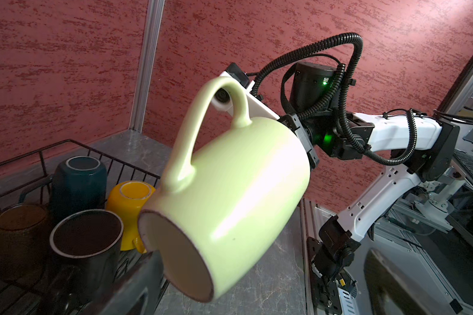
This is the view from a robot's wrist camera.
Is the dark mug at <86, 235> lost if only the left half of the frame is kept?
no
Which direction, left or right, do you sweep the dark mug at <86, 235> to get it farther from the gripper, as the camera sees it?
left
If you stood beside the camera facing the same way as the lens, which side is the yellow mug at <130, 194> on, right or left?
left
